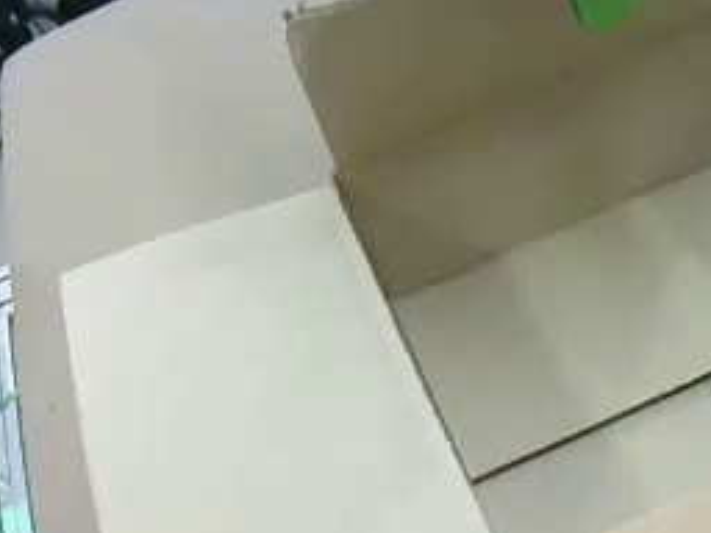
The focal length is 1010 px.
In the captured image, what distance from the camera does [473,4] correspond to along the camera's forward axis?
1.284 ft

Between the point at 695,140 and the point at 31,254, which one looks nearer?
the point at 695,140

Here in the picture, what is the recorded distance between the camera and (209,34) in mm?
736

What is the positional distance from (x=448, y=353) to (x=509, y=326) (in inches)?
1.33

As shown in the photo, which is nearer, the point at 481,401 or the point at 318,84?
the point at 318,84

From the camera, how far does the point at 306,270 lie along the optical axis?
419 mm

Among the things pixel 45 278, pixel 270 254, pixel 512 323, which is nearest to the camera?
pixel 270 254

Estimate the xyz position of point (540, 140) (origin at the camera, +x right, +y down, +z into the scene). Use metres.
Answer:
(0.088, -0.061, 0.474)

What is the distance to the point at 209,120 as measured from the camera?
67.0cm

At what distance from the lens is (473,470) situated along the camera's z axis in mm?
447

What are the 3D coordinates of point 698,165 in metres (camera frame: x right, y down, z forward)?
(0.184, -0.056, 0.519)

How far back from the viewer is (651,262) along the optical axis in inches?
19.51

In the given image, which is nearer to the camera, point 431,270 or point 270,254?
point 270,254

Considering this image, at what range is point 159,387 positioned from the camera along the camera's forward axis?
0.389 metres

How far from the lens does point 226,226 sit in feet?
1.459

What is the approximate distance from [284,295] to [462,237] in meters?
0.130

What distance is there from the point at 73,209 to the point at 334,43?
1.077 feet

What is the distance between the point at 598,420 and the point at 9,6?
188.8 centimetres

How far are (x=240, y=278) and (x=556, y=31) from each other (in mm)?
172

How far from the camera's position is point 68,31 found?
801mm

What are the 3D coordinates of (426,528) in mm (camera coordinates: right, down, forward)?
(23, 88, 330)

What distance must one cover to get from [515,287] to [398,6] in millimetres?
184

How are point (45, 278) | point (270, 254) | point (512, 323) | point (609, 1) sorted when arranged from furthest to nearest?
point (45, 278) → point (512, 323) → point (270, 254) → point (609, 1)
